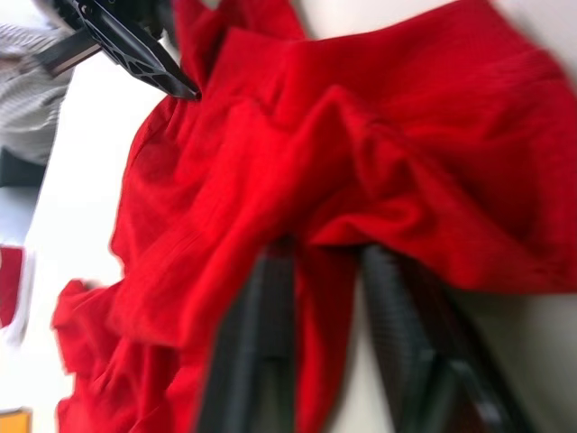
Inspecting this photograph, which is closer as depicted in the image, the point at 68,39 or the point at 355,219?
the point at 355,219

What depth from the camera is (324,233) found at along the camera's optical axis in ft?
0.285

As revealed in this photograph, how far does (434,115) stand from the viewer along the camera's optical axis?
8.0 centimetres

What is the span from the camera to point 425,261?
0.228ft

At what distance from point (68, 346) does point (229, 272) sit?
20.0 centimetres

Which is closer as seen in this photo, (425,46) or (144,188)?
(425,46)

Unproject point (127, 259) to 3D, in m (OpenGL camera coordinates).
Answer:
(-0.085, -0.023, -0.185)

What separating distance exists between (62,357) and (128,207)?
0.125 m

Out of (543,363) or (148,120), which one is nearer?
(543,363)

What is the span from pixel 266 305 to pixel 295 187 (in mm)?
32

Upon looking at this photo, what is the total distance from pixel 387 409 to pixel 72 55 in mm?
234

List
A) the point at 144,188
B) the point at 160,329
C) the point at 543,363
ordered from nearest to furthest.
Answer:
the point at 543,363 → the point at 160,329 → the point at 144,188

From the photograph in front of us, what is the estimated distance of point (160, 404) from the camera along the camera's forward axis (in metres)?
0.149

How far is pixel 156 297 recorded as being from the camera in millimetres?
125

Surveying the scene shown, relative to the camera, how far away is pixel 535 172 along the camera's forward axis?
2.65 inches

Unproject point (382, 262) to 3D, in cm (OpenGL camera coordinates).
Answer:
(1.9, -0.9, -7.1)

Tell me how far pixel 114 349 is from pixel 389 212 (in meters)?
0.178

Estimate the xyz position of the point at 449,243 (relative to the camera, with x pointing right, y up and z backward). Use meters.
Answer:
(0.031, -0.005, -0.069)

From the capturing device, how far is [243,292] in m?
0.069

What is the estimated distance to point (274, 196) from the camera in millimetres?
87

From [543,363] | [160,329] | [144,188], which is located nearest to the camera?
[543,363]

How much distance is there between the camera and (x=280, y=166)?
0.283 ft

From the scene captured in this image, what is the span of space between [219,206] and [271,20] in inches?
3.48
